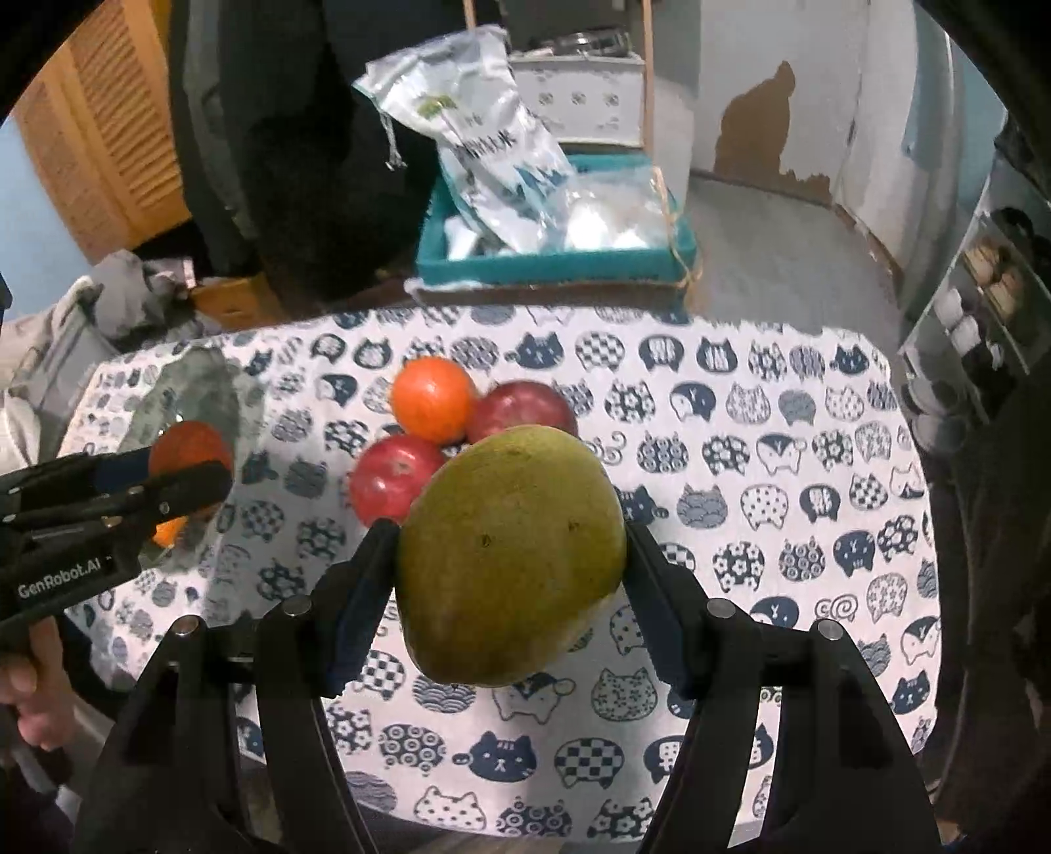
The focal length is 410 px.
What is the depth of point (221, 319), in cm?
87.3
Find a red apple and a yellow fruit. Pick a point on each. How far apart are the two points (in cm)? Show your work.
Red apple: pixel (523, 401), depth ≈ 25.9 cm
Yellow fruit: pixel (512, 544), depth ≈ 8.4 cm
Gap across the image ≈ 4.1 cm
Depth gap = 25.9 - 8.4 = 17.5 cm
Straight-line distance = √(gap across the image² + depth gap²) = √(4.1² + 17.5²) = 18.0 cm
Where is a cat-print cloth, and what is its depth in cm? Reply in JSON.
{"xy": [760, 449], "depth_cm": 27.9}
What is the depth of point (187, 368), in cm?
38.8
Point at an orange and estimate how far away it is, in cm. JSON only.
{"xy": [432, 393], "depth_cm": 27.2}
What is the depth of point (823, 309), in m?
0.847
